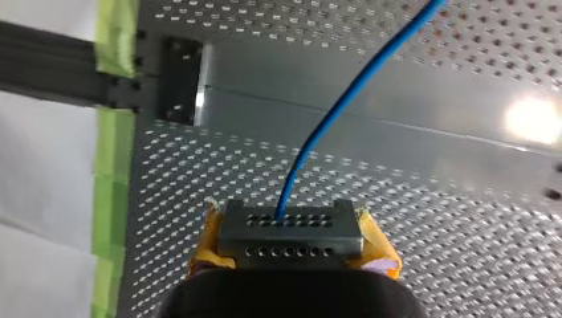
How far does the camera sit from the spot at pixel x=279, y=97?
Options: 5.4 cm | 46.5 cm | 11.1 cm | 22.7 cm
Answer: 46.5 cm
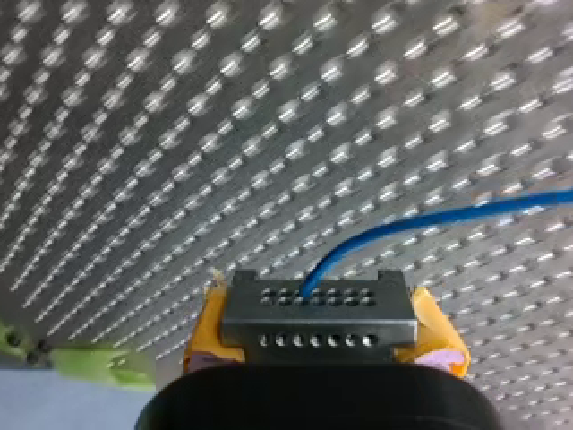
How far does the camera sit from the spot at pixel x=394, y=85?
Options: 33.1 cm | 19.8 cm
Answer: 19.8 cm
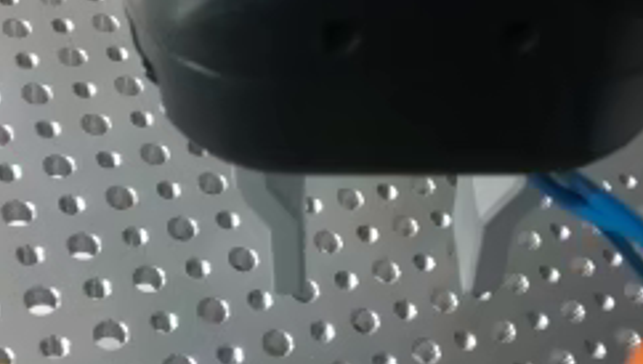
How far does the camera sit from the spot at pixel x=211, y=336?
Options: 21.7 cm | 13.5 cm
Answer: 21.7 cm
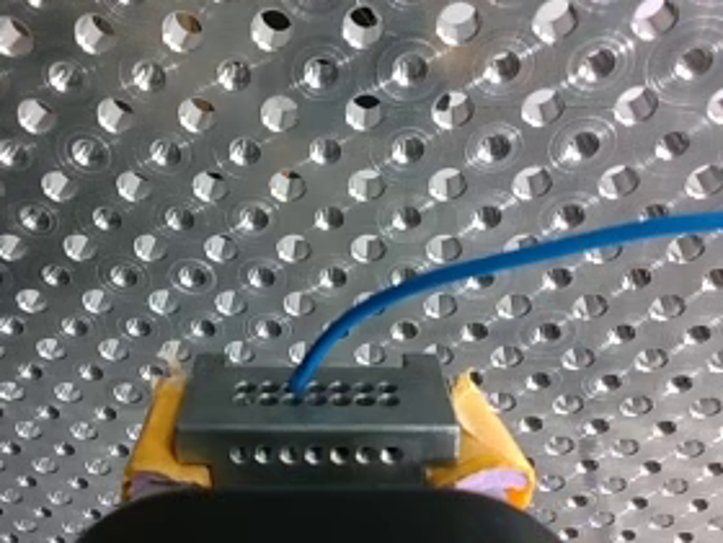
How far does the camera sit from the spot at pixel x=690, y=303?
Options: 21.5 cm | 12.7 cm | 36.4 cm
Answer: 21.5 cm
